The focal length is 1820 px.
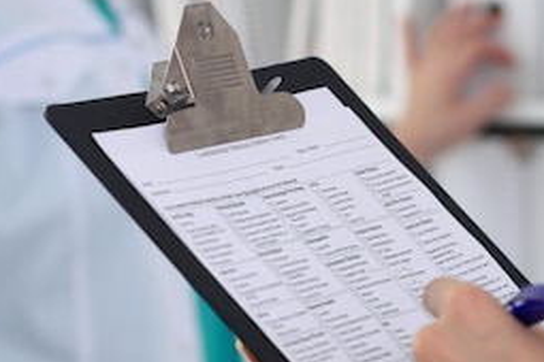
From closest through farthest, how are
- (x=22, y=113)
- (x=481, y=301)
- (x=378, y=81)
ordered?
1. (x=481, y=301)
2. (x=22, y=113)
3. (x=378, y=81)

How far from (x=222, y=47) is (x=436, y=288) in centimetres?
16

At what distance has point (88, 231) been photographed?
1677mm

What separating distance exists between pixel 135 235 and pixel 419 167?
81 centimetres

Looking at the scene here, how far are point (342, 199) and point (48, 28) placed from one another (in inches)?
35.2

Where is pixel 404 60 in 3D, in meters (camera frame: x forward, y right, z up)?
(2.23, 0.16, 0.15)

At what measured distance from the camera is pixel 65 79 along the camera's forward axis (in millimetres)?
1694

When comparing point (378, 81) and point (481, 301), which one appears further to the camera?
point (378, 81)

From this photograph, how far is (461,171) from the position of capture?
2282 mm

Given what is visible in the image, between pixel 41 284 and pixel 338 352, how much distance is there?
2.79ft

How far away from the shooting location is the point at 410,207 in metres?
0.91

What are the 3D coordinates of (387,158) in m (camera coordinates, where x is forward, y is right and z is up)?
(0.92, 0.06, 0.01)

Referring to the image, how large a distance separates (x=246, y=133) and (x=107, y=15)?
1084 mm

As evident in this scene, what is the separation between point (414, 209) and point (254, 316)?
12 centimetres

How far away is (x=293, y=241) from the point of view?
0.86m

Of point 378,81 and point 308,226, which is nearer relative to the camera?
point 308,226

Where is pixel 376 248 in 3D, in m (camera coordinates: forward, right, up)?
(0.88, 0.05, -0.03)

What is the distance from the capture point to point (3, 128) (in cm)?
165

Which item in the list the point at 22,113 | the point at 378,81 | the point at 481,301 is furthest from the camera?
the point at 378,81

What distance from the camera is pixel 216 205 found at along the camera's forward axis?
84 cm

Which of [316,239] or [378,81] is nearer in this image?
[316,239]

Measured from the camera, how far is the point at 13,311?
166 cm

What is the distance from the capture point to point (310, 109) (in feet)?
3.01
